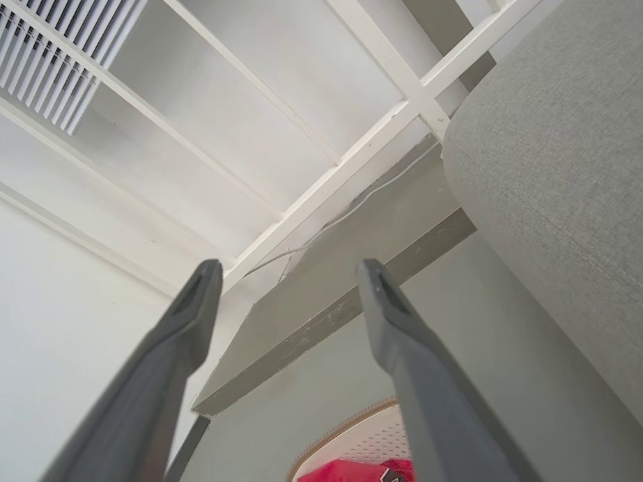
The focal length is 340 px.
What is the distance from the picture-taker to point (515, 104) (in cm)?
33.0

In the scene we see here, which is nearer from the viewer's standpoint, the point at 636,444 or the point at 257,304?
the point at 636,444

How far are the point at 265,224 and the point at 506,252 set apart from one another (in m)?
0.830

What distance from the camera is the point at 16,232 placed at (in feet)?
2.451

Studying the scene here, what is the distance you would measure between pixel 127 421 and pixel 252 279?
1.067m

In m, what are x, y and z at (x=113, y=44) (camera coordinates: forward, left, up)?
(0.660, 0.433, 0.414)

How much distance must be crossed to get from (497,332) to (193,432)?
2.913 ft

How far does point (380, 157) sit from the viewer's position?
975 millimetres

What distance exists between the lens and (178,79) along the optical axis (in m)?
0.847

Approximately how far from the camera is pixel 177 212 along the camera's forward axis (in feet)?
3.217

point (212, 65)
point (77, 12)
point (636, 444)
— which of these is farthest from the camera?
point (212, 65)

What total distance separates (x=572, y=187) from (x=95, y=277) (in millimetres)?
983

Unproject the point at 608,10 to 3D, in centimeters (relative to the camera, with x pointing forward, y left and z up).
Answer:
(29.2, -23.2, 18.6)

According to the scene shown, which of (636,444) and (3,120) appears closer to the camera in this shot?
(636,444)

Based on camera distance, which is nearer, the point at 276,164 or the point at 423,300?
the point at 423,300

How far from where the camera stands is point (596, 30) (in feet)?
0.955

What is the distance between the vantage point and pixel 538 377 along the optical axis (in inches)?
19.34

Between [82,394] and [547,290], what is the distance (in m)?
1.025

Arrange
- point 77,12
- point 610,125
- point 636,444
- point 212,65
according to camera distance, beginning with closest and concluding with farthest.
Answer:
point 610,125
point 636,444
point 77,12
point 212,65

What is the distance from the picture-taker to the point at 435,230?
71.9cm

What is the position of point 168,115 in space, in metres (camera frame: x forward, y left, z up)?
(0.891, 0.416, 0.344)

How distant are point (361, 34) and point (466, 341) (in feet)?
1.879

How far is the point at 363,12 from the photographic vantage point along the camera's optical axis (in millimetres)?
619
